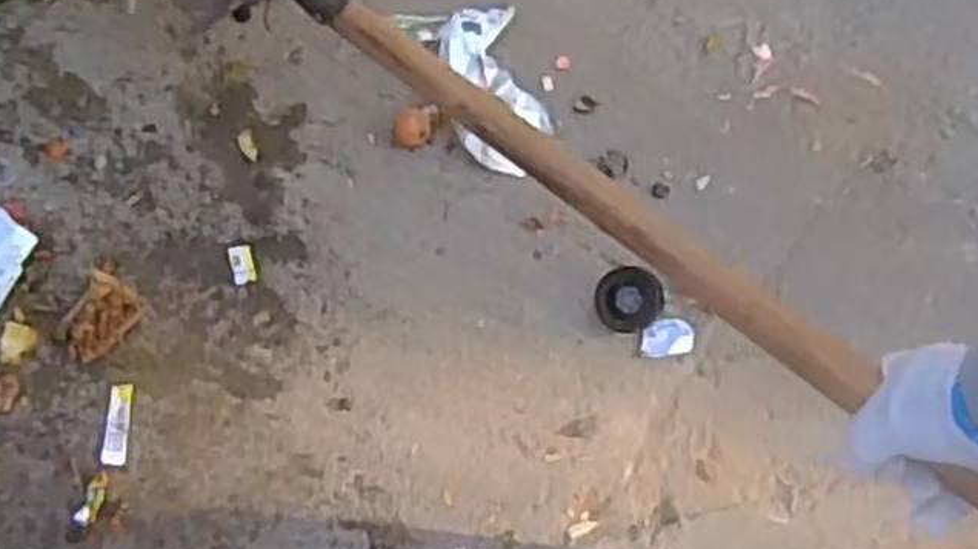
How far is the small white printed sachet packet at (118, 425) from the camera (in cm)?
120.0
